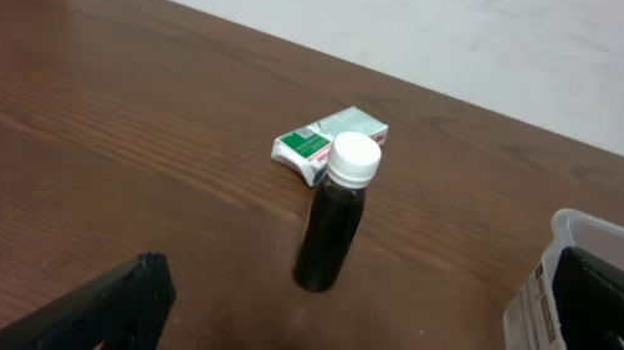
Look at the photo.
please estimate depth for the white cap near 354,158
A. 23 cm
B. 15 cm
C. 10 cm
D. 34 cm

A

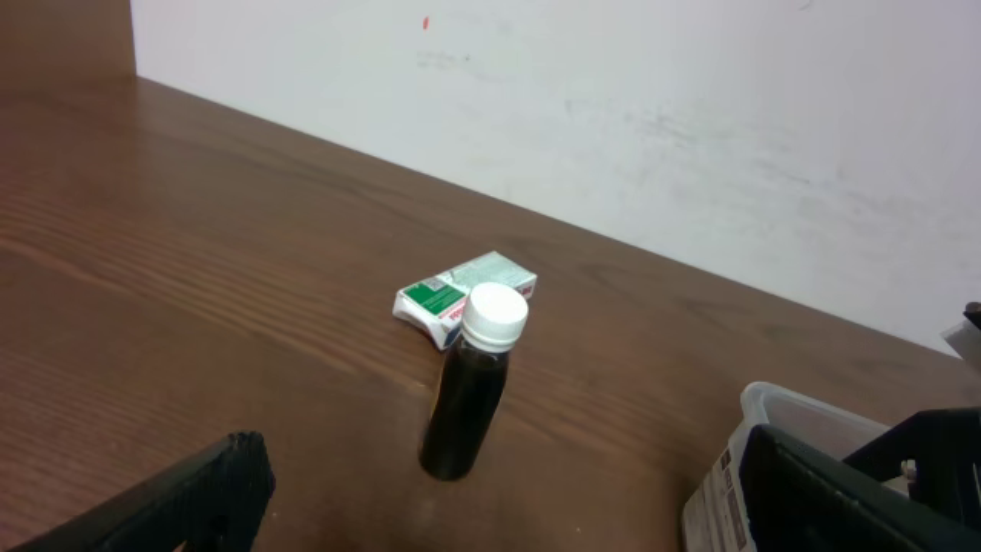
please estimate depth for the dark bottle near 466,390
A. 16 cm
B. 53 cm
C. 36 cm
D. 24 cm

D

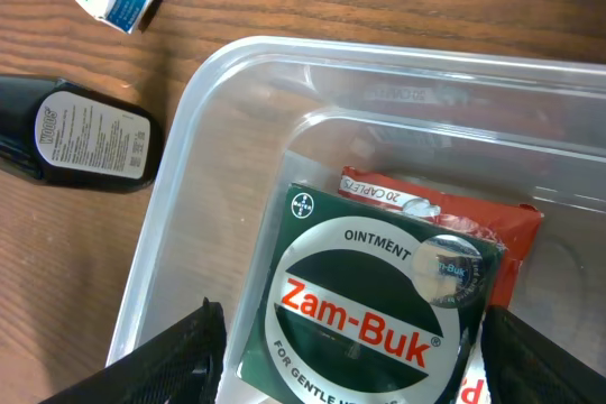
please estimate depth for the glossy green zam-buk ointment pack near 368,314
A. 14 cm
B. 10 cm

B

